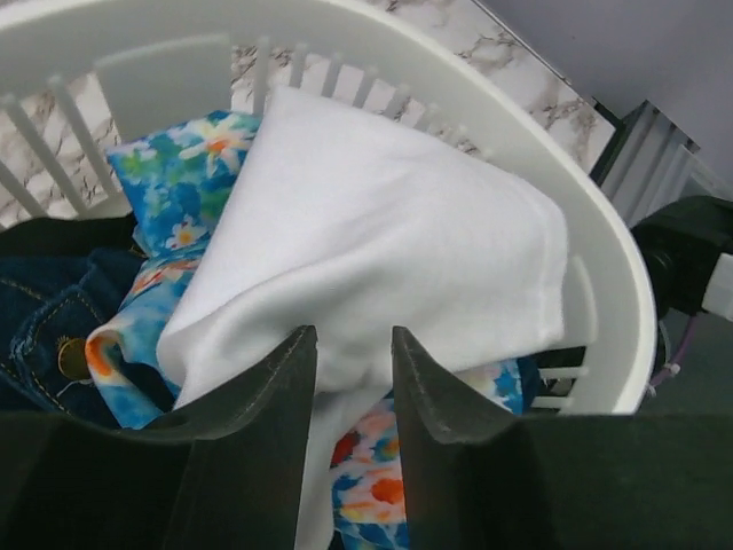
1. Which one is deeper in the image, point (576, 32) or point (502, 279)? Tell me briefly.
Probably point (576, 32).
2. Can you tell me whether point (633, 277) or the point seen at (46, 309) is closer to the camera? Answer in a sentence.
I'd say the point seen at (46, 309).
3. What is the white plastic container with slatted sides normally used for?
Holding or carrying laundry
4. depth of point (343, 395)
Report lengths in cm. A rough figure will do. Answer in a sentence.
The camera is 18 cm from point (343, 395).
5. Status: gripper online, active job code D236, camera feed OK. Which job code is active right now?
D236
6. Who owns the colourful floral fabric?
I can't tell from the photo who owns the floral fabric.
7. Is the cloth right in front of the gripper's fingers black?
No, the cloth in front of the gripper's fingers is white.
